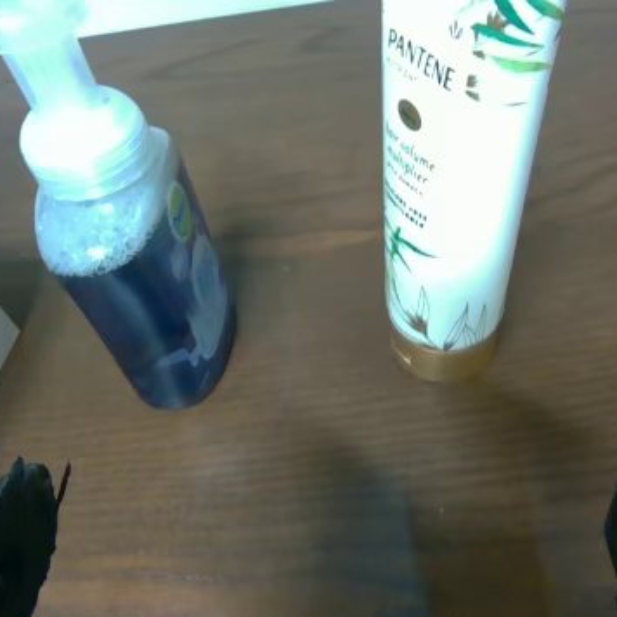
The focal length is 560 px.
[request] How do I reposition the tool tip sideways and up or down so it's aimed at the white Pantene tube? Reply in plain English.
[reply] The lateral and vertical move bringing the gripper in line with the white Pantene tube is 0.034 m right and 0.071 m up.
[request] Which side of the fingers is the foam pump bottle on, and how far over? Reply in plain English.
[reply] The TCP must translate sideways to align with the foam pump bottle, by 0.071 m left.
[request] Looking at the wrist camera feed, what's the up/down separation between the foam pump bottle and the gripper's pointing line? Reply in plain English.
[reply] The gripper-frame vertical offset from the gripper line to the foam pump bottle comes out to 0.018 m up.
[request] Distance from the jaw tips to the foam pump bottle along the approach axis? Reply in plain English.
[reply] Measured along the approach axis, the fingertips are short of the foam pump bottle by 0.111 m.
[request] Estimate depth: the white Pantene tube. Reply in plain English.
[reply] From the viewpoint of this photo, the white Pantene tube is 0.139 m away.
